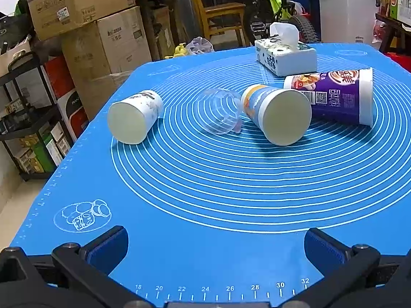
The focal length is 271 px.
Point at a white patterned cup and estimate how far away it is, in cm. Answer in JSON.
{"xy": [135, 116], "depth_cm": 35.9}
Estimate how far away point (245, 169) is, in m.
0.304
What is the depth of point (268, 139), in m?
0.312
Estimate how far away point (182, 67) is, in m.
0.645
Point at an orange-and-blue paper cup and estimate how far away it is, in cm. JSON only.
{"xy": [277, 114], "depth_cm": 30.1}
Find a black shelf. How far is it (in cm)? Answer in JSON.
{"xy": [30, 116], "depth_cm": 91.6}
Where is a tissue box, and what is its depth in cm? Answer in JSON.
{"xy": [285, 54], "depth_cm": 47.2}
